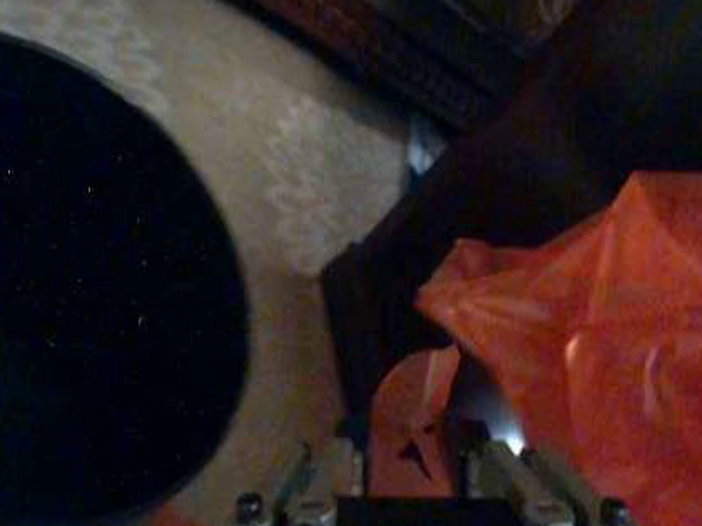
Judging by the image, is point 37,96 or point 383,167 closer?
point 37,96

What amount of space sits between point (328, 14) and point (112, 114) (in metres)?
0.629

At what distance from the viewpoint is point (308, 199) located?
0.884 m

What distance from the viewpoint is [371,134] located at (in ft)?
3.594

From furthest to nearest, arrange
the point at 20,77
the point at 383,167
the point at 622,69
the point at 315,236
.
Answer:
the point at 383,167, the point at 315,236, the point at 622,69, the point at 20,77

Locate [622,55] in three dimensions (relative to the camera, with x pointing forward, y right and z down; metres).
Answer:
(0.560, 0.291, -0.166)

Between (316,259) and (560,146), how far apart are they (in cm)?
38.6

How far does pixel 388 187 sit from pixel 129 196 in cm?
70.4

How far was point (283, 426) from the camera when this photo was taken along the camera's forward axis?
0.666m

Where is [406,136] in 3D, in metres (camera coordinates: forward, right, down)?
(1.190, 0.126, -0.210)

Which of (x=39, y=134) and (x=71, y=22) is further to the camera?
(x=71, y=22)

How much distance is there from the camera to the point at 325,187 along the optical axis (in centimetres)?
92.5

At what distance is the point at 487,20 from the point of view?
36.64 inches

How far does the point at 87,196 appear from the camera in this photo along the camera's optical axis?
39.8 cm

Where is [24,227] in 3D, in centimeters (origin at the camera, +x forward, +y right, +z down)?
(40.3, -23.3, -1.9)

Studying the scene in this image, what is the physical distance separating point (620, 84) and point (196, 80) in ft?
1.910

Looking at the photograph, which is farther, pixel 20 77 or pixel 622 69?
pixel 622 69

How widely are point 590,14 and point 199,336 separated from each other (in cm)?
48.0

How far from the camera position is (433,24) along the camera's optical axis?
40.82 inches

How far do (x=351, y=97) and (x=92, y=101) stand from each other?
2.550ft

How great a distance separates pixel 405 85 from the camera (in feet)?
3.575

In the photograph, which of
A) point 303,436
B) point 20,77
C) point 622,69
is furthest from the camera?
point 303,436

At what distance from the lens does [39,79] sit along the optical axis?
343 mm
